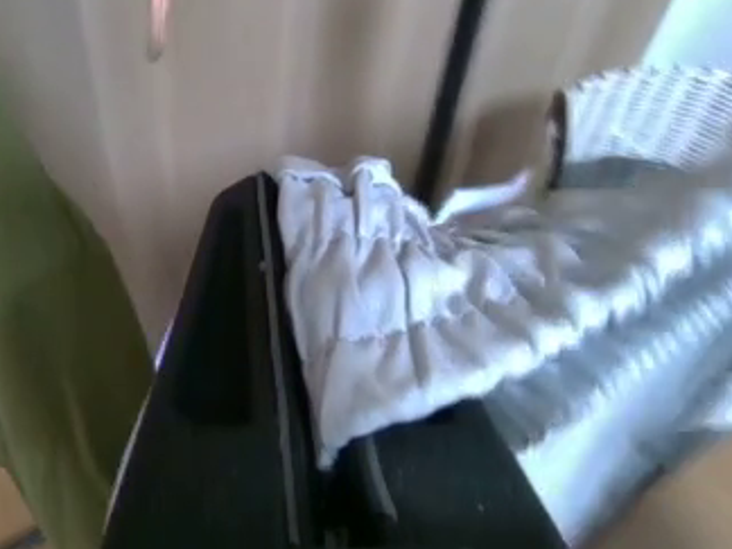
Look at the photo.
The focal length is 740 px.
Work out which of pixel <507, 73> and pixel <100, 136> is closer to the camera.
Answer:
pixel <100, 136>
Give the depth of pixel <342, 30> relative to the camera.
Answer:
89.1 cm
I'd like the distance from the camera to pixel <86, 44>.
Answer:
68.9 cm
Pixel <342, 30> from pixel <86, 44>, distance?
Answer:
32.7 cm
